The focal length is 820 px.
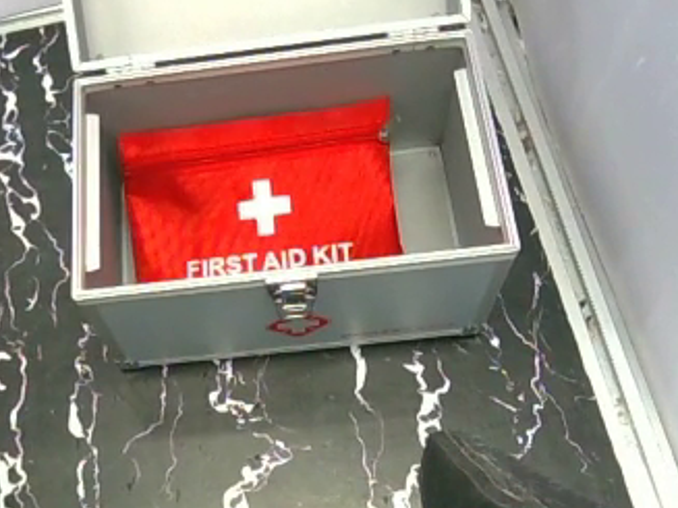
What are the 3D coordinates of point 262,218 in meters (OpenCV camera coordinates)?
(-0.053, -0.023, 0.556)

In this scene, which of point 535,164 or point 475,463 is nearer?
point 475,463

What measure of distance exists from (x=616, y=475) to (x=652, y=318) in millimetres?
107

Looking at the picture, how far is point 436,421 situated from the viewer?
0.543 metres

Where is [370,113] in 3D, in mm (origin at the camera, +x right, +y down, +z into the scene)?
(19, -94, 572)

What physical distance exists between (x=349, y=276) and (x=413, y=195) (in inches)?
6.57

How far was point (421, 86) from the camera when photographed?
57.4 centimetres

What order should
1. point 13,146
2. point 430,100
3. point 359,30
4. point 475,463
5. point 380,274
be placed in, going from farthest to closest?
point 13,146
point 430,100
point 359,30
point 380,274
point 475,463

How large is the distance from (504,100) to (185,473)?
38.8 cm

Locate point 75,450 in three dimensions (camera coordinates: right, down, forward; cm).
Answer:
(-17.8, 13.2, 52.5)

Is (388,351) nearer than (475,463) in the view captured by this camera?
No

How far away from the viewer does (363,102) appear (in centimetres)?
57.7

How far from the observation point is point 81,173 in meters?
0.492

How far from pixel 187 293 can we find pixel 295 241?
11.4 cm

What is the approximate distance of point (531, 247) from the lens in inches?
23.92

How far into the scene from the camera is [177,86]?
53.8 centimetres

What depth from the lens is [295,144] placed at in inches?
22.20

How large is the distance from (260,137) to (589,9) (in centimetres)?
24.0

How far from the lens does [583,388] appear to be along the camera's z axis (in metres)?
0.556

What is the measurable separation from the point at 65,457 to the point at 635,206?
41.3 centimetres

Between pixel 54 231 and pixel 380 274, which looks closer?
pixel 380 274

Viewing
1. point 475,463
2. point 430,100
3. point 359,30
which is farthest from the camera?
point 430,100

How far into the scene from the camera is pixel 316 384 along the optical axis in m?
0.553
